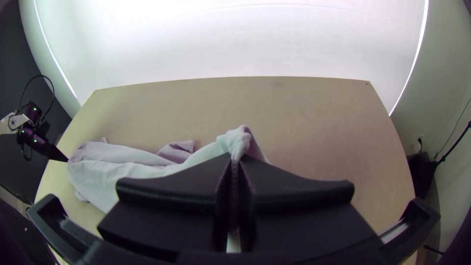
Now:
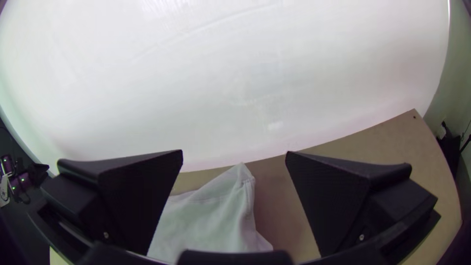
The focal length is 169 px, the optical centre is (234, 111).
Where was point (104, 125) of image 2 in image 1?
[183, 39]
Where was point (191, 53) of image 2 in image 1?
[255, 15]
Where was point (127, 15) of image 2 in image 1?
out of view
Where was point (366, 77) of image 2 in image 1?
[333, 50]
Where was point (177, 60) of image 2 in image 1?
[248, 15]
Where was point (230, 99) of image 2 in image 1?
[264, 40]
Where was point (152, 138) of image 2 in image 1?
[214, 52]
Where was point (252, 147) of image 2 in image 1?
[267, 70]
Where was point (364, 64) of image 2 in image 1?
[332, 42]
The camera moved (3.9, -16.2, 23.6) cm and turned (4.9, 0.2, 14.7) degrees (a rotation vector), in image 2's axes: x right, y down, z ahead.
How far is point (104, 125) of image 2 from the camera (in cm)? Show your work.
Same point in image 1: (183, 39)
Lens distortion: too large to triangulate
Depth ≈ 24.7 cm
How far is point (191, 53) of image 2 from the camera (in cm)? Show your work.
Same point in image 1: (255, 15)
Lens distortion: too large to triangulate
Depth ≈ 17.7 cm
